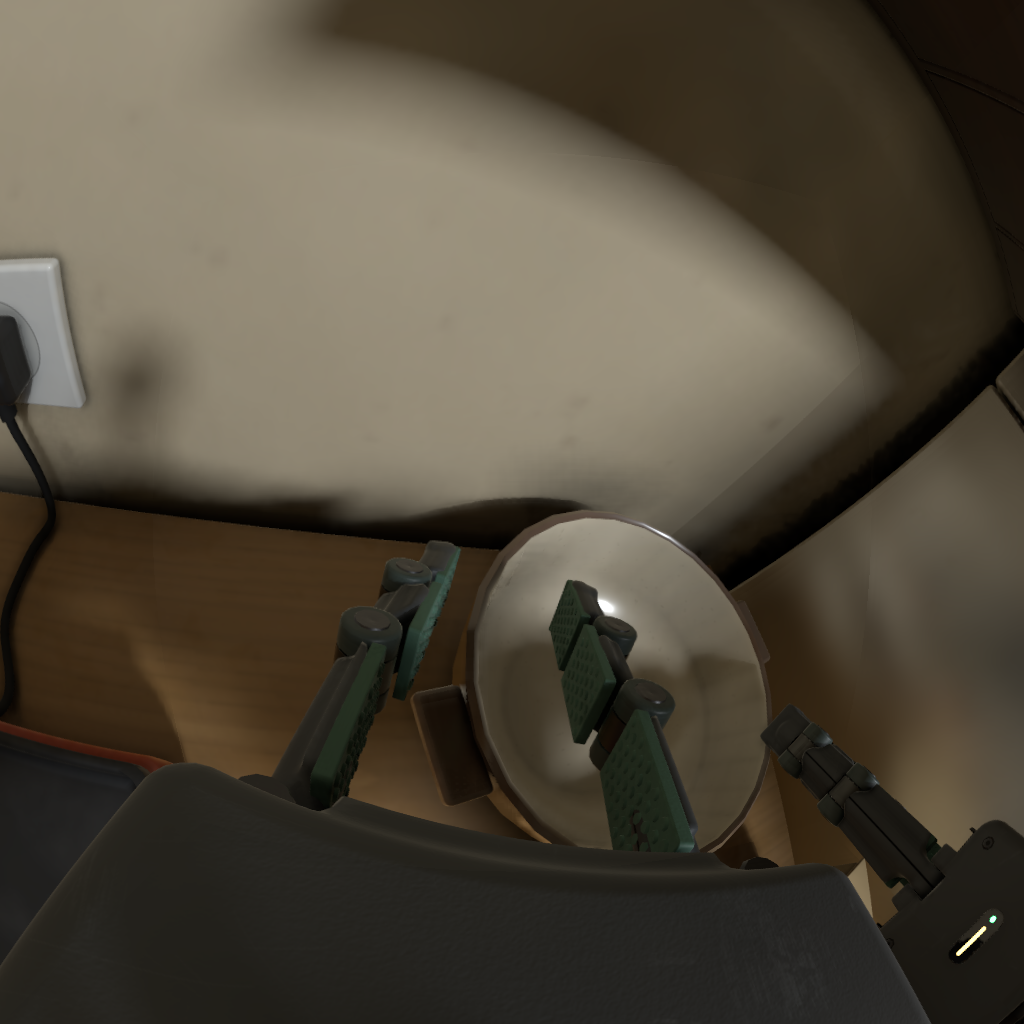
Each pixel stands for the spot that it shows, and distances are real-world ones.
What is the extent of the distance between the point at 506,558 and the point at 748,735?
196mm

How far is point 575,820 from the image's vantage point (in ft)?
0.697

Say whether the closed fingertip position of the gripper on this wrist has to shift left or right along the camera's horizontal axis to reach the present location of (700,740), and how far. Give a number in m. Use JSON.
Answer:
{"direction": "right", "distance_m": 0.132}

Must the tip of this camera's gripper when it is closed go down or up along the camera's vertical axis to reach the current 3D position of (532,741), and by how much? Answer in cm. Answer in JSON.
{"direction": "down", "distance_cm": 9.8}

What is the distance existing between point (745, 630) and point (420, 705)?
0.222 meters

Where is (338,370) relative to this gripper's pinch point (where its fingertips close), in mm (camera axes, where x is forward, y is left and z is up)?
(25, 77, 101)

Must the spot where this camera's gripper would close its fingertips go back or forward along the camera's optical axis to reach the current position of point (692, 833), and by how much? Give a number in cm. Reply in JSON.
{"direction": "back", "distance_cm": 10.0}

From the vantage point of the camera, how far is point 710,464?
0.303m

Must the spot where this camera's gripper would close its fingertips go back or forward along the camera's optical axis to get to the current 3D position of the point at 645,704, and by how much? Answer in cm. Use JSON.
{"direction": "back", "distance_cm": 6.1}

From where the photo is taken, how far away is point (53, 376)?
0.436ft

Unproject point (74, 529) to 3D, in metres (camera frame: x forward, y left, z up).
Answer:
(0.188, 0.266, -0.011)

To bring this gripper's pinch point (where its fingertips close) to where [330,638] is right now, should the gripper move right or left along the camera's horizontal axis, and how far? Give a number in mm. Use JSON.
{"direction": "left", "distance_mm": 99}

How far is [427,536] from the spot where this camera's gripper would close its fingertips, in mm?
168

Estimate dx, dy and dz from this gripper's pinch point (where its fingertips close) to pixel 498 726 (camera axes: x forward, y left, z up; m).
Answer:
(0.071, 0.005, -0.083)

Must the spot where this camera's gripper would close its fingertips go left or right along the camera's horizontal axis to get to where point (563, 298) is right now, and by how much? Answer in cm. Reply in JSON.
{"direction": "right", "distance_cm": 2.4}

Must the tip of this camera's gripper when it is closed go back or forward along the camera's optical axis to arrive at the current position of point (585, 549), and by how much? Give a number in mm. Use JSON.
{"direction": "forward", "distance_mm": 126}

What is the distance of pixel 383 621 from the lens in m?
0.107

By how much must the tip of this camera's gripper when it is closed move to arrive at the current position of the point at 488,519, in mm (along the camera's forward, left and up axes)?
(150, 14, 32)

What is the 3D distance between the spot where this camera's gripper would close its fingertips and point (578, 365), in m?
0.123

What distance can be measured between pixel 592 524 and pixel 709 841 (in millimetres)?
196
